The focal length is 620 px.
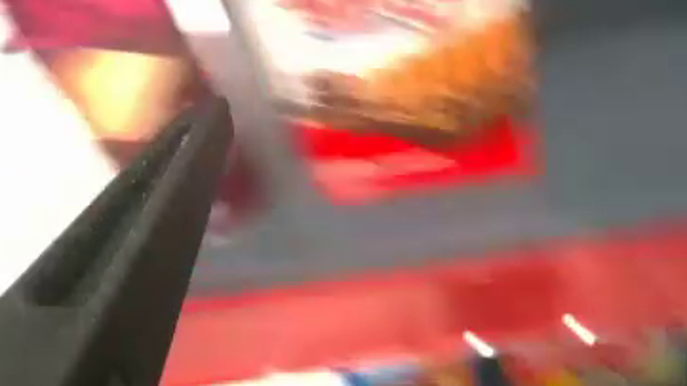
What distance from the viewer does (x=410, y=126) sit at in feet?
0.788

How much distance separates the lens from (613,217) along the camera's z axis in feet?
0.741

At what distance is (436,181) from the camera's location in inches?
10.13

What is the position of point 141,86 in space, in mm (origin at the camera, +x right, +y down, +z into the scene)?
(-73, -40, 239)

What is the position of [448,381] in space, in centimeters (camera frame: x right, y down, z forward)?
(9.2, 16.3, 54.0)

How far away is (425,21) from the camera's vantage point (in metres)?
0.215

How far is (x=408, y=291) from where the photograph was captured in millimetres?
236

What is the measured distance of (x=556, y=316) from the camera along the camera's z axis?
0.760 ft

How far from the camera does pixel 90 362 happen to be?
79mm

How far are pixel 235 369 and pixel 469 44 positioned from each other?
6.16 inches

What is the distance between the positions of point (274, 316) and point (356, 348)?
34 mm

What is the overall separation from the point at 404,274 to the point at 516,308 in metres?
0.045

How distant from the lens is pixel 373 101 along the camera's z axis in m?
0.233

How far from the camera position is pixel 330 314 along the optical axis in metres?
0.245

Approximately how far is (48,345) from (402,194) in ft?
0.636

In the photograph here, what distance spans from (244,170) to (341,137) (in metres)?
0.049

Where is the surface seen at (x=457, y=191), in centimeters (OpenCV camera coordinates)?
(4.8, -0.1, 25.7)

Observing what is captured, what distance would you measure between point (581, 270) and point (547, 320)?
2.4 centimetres
